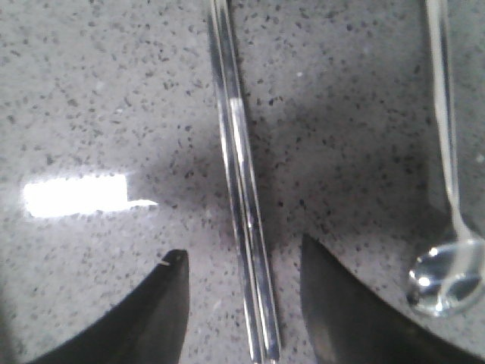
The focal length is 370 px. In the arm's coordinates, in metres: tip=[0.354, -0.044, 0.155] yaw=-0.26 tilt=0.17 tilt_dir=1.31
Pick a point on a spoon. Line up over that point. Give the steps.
Spoon: pixel (447, 274)
Going straight down, the gripper lands at: (248, 232)
Offset right in the picture ≈ 0.085 m
Offset up in the picture ≈ -0.022 m
Picture right, in the arm's axes = (cos(yaw), sin(yaw)) = (cos(-0.26), sin(-0.26)) = (0.966, -0.257)
Picture up, in the arm's axes = (-sin(yaw), cos(yaw)) = (0.257, 0.966)
Move = offset right · picture right + offset up · picture up = 0.085 · (0.966, -0.257) + (-0.022) · (0.257, 0.966) = (0.076, -0.043) m
Goal = tip + move = (0.354, -0.044) + (0.076, -0.043) = (0.430, -0.087) m
Length of the move = √(0.076² + (-0.043)²) = 0.087 m
Already lined up (within 0.02 m)? 0.087 ≥ 0.02, so no
